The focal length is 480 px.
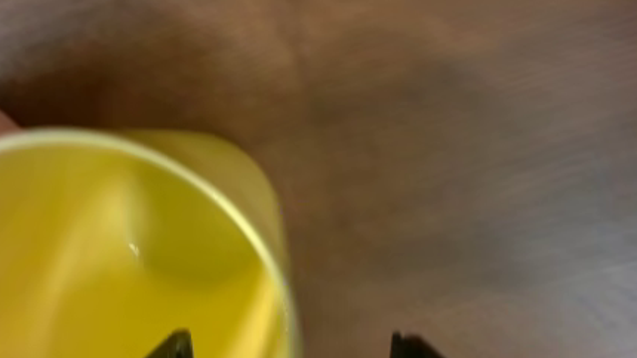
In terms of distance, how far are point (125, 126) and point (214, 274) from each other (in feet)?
0.192

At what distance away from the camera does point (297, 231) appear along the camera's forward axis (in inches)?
6.62

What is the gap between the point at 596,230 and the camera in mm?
168

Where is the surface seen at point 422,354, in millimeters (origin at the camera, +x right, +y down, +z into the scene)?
(17, 29, 80)

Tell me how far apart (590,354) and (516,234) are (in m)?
0.056

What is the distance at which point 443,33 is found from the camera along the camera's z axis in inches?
6.07

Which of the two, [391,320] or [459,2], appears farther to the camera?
[391,320]

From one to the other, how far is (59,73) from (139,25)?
3.2cm

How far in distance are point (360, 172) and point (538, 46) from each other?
70mm

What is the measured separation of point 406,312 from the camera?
6.88 inches

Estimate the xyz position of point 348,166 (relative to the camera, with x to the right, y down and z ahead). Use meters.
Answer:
(0.010, -0.004, 0.163)

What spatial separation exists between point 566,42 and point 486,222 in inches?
2.52

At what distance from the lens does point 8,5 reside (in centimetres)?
15.3

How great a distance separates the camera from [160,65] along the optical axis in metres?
0.157

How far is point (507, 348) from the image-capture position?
0.177 meters

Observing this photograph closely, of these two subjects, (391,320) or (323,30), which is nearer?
(323,30)

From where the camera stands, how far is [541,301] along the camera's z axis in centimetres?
17.4

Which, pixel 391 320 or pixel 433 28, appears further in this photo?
pixel 391 320

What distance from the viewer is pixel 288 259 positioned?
16.8cm

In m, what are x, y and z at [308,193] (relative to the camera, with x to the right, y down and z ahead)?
(-0.003, 0.005, 0.165)

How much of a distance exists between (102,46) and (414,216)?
11.9cm
